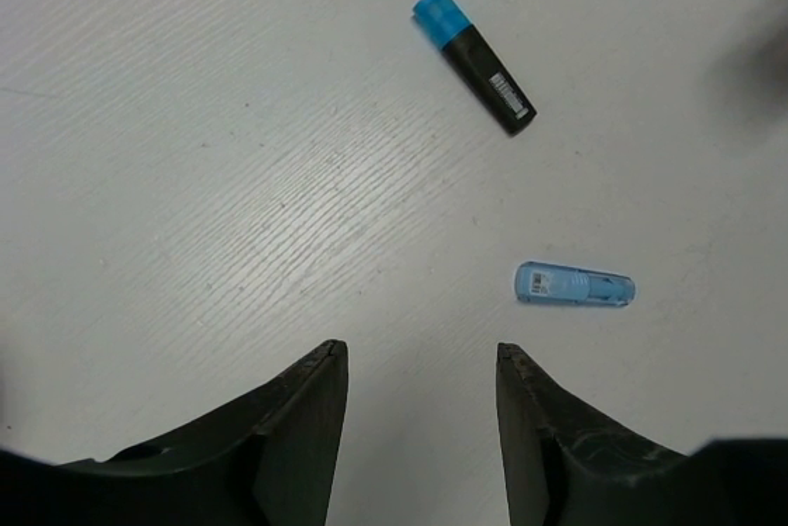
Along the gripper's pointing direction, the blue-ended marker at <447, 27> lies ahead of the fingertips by 28 cm.
